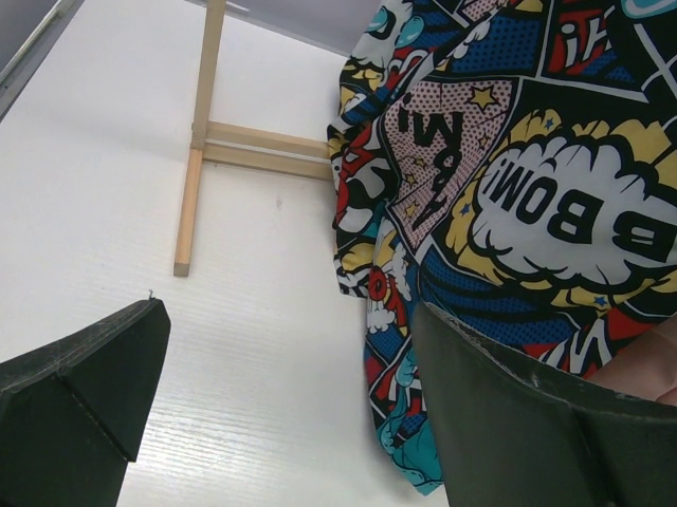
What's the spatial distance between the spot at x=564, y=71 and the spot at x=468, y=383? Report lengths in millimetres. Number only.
198
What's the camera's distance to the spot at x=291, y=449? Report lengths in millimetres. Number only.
343
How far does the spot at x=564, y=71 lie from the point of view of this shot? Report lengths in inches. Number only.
9.2
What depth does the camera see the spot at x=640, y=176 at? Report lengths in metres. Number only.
0.195
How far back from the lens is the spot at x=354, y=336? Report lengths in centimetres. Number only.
40.8
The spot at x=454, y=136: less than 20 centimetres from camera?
no
